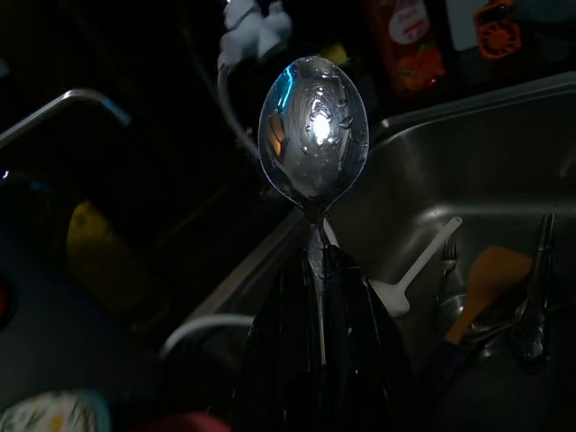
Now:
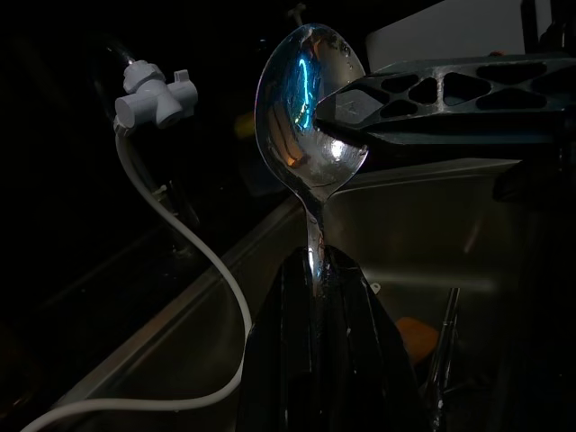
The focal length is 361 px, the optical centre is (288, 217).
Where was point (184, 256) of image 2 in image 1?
[271, 197]
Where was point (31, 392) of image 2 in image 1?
[164, 312]
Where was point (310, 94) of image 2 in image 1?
moved
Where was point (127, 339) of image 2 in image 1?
[234, 269]
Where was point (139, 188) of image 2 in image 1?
[234, 129]
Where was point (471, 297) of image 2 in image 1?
[567, 222]
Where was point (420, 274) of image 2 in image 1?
[507, 204]
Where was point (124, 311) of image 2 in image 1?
[227, 246]
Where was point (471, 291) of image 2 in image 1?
[567, 216]
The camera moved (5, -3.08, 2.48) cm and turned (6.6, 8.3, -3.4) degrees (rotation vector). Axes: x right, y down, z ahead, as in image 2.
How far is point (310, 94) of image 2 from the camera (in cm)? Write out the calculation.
Match in image 1: it moved, so can't triangulate
Estimated depth ≈ 12.5 cm
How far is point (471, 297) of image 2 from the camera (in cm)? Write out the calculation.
Match in image 1: (567, 222)
Lens distortion: small
Corrected for the turn = (567, 222) rotated by (-6.6, -8.3, 3.4) degrees = (492, 275)
Disparity in y = 275 − 297 = -22 px
Pixels from centre = 275 − 217 = 58 px
Depth = (focal length × move down − pixels from centre × move ahead) / disparity = (361 × (-3.08) − 58 × 2.48) / (-22) = (-1111.88 − 143.84) / (-22) = -1255.72 / (-22) = 57.1 cm
